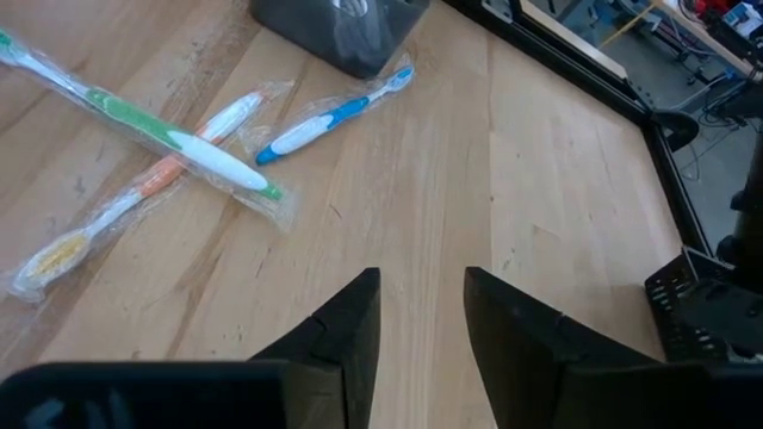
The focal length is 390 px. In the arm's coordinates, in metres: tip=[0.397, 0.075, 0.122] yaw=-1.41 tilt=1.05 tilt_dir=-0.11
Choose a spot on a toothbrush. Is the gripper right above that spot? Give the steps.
Toothbrush: pixel (303, 132)
Where the gripper would land: (307, 379)
Offset right in the image ≈ -0.027 m
Offset up in the image ≈ 0.157 m
Image right, in the arm's axes = (cos(yaw), sin(yaw)) = (cos(-1.41), sin(-1.41)) = (0.160, -0.987)
Image up, in the arm's axes = (-sin(yaw), cos(yaw)) = (0.987, 0.160)
Move = offset right × image right + offset up × image up = -0.027 × (0.160, -0.987) + 0.157 × (0.987, 0.160) = (0.151, 0.052) m
Target = tip + move = (0.397, 0.075) + (0.151, 0.052) = (0.548, 0.127) m
Distance to move = √(0.151² + 0.052²) = 0.160 m
Lined up (within 0.02 m)? 0.160 ≥ 0.02, so no
